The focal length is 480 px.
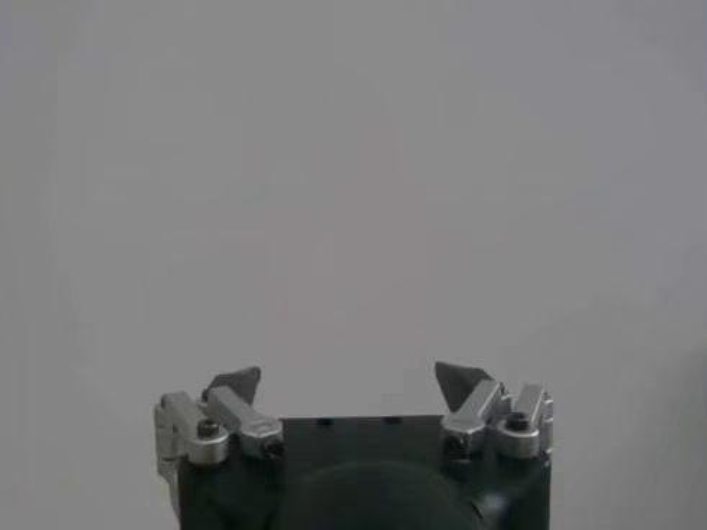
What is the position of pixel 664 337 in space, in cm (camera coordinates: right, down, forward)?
(31.0, 7.3, 48.0)

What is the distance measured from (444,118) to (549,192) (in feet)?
0.432

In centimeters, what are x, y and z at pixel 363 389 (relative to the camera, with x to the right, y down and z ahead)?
(0.9, 11.7, 44.5)

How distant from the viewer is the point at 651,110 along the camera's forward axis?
1.667 feet

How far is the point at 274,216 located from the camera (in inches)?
18.38

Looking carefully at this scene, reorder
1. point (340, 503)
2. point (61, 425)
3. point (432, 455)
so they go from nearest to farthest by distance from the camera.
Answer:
1. point (340, 503)
2. point (432, 455)
3. point (61, 425)

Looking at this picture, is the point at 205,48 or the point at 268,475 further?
the point at 205,48

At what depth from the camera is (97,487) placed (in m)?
0.415

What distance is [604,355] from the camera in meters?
0.471

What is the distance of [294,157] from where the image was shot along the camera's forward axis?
1.538 ft

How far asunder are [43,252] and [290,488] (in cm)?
42.3

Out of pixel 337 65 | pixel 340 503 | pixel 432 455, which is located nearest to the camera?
pixel 340 503

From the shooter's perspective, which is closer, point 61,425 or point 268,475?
point 268,475

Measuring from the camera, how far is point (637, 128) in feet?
1.661

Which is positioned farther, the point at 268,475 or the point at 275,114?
the point at 275,114

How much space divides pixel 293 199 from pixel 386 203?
93 mm

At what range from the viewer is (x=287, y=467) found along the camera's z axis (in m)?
0.144

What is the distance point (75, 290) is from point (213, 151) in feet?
0.611

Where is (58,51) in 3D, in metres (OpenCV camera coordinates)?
(-0.289, -0.209, 0.453)

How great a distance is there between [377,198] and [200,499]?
14.79 inches

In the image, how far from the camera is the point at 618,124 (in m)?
0.505

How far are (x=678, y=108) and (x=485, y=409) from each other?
498mm

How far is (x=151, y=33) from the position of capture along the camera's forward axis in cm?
46.6
